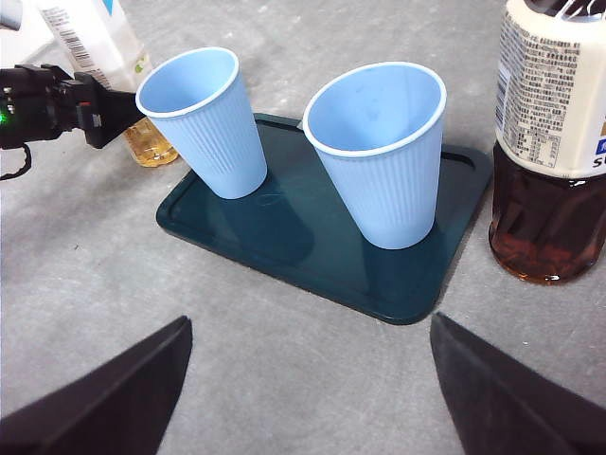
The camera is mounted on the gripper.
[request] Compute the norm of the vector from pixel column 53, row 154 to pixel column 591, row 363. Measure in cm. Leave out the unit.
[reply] 58.1
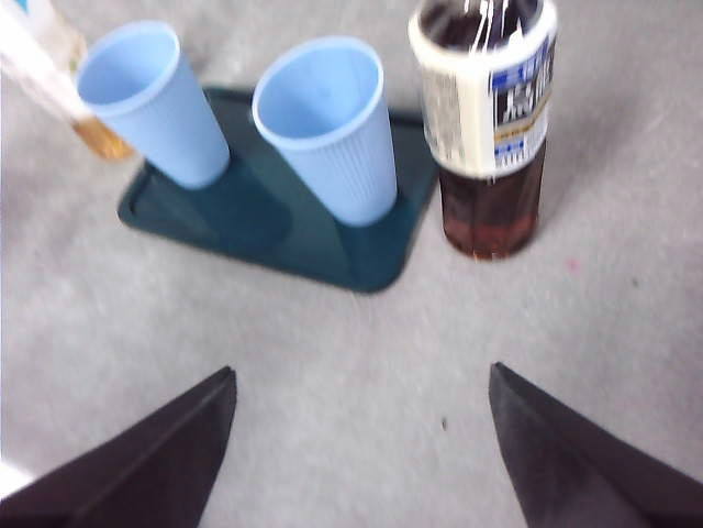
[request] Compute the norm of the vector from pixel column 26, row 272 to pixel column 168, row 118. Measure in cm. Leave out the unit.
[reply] 21.4
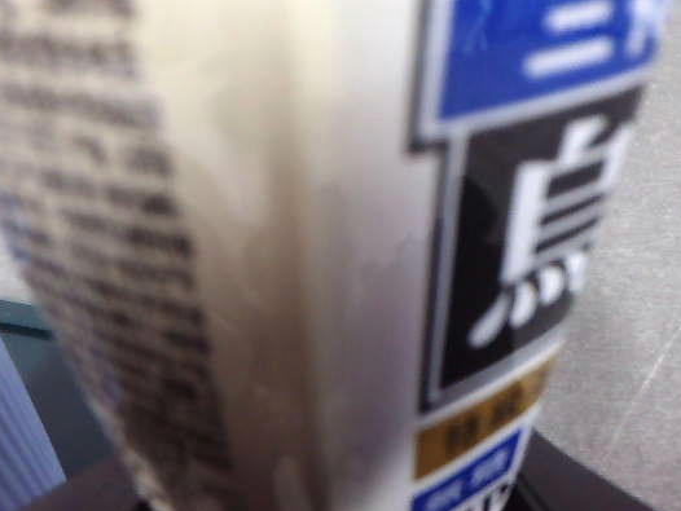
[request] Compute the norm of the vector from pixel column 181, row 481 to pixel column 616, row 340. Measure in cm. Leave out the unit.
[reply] 19.3
